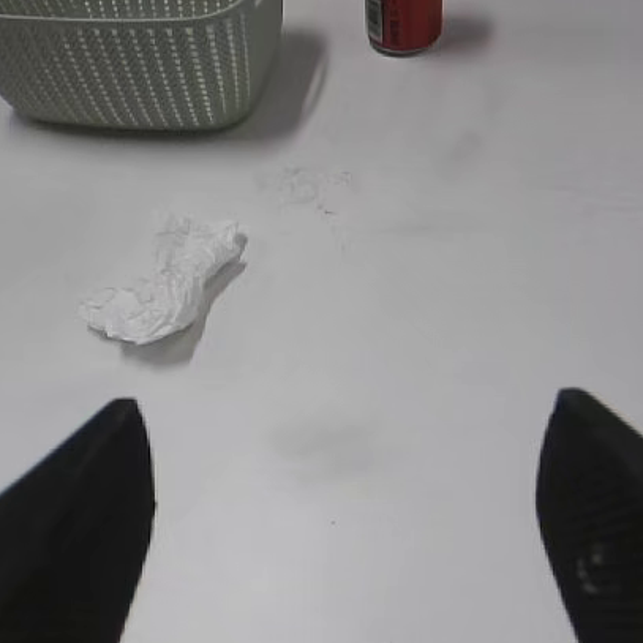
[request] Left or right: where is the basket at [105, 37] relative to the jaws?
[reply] Left, as far as I can tell.
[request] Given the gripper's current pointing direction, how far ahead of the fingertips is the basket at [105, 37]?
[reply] About 0.372 m.
